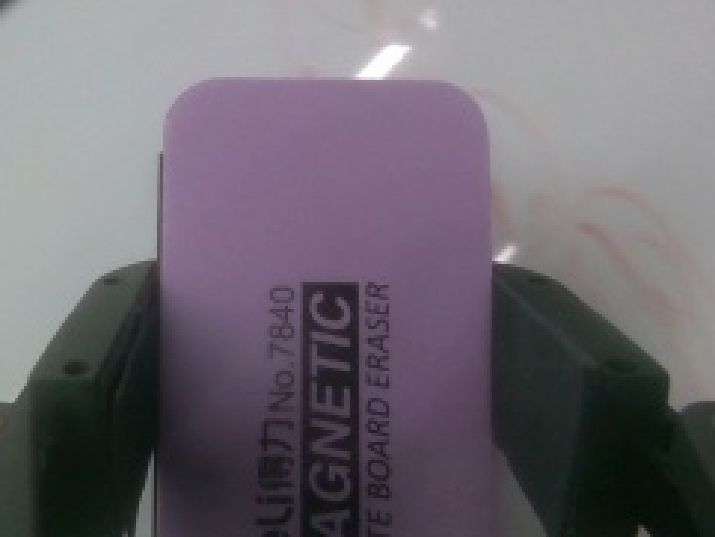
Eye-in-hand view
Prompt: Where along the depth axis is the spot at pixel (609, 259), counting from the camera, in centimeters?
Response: That's 13.1 cm.

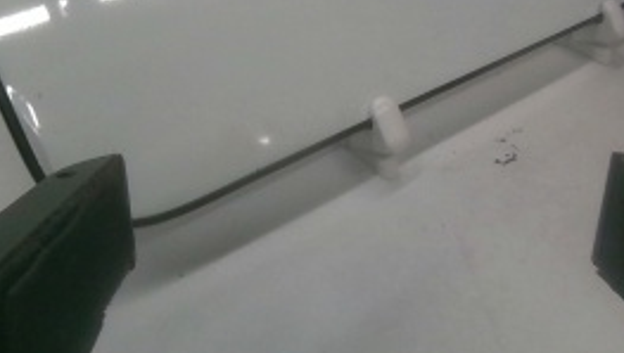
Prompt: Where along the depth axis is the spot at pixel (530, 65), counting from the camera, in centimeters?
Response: That's 28.9 cm.

